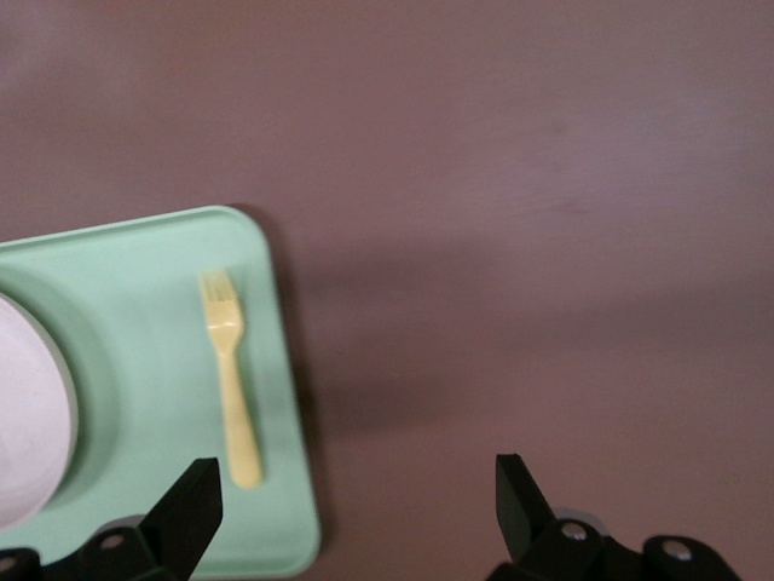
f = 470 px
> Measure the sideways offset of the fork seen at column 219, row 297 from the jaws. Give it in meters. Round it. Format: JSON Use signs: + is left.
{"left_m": 0.10}
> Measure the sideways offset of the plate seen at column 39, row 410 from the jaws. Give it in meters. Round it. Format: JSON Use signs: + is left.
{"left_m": 0.25}
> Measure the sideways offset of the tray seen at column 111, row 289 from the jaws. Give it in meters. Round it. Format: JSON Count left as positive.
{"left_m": 0.19}
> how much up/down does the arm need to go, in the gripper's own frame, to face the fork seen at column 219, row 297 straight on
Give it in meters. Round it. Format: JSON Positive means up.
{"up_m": 0.04}
